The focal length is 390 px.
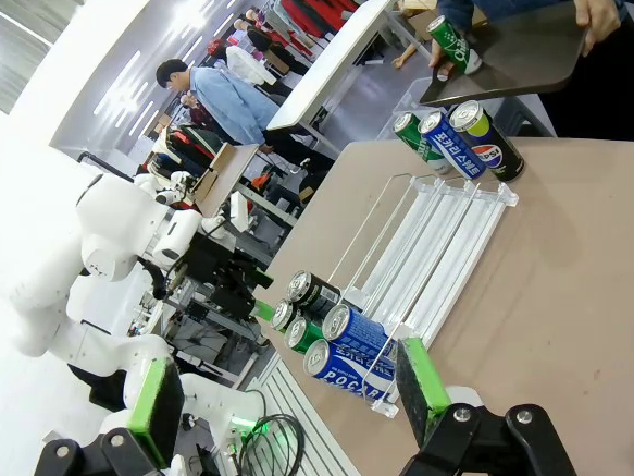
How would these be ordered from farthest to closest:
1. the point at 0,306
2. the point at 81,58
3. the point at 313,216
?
the point at 81,58, the point at 0,306, the point at 313,216

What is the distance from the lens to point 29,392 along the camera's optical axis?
2268mm

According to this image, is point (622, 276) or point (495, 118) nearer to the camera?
point (622, 276)

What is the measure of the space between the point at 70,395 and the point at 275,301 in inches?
100.94

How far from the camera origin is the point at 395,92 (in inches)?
133.45

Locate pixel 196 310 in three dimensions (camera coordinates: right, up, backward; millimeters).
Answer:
(-860, -517, -2685)

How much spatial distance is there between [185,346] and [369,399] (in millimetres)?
3167

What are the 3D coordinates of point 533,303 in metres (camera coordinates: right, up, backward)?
(0.275, -0.082, -0.444)

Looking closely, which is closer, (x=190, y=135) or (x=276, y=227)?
(x=190, y=135)

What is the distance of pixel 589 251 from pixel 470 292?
187 mm

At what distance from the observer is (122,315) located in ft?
9.939

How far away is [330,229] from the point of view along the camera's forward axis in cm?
99.7

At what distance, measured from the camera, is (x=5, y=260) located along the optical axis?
2.485m

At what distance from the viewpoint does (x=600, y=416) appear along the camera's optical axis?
29.8 cm

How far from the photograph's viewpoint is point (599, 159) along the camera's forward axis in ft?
1.476

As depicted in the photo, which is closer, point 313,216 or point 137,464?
point 137,464

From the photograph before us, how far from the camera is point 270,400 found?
40.72 inches

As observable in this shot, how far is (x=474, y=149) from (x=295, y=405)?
29.20 inches

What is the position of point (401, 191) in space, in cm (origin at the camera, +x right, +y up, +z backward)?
(18.0, 10.0, -82.3)

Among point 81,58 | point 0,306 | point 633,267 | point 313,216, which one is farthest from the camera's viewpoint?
point 81,58

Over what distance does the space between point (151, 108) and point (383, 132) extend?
2652 mm

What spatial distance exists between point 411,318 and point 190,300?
2.328 m

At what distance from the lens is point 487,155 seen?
57.0cm
